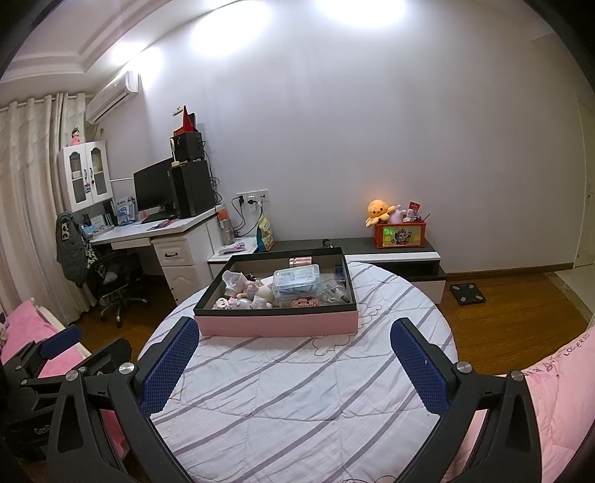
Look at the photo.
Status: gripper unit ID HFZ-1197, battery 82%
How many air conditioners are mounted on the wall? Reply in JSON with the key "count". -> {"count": 1}
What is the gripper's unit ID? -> HFZ-1197
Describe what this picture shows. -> A bedroom seen from above a bed with a striped white cover, with an open box of small items on it, a desk with a computer at the left, and black gripper jaws in the foreground.
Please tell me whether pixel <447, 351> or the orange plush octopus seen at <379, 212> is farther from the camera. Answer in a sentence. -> My answer is the orange plush octopus seen at <379, 212>.
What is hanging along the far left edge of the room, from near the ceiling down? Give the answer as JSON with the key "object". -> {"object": "curtain"}
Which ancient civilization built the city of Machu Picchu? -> The Inca built Machu Picchu in the 15th century.
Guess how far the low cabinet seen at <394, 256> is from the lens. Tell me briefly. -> Maybe 4.1 ft.
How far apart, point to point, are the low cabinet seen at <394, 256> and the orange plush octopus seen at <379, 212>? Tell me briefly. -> Somewhere around 1.0 ft.
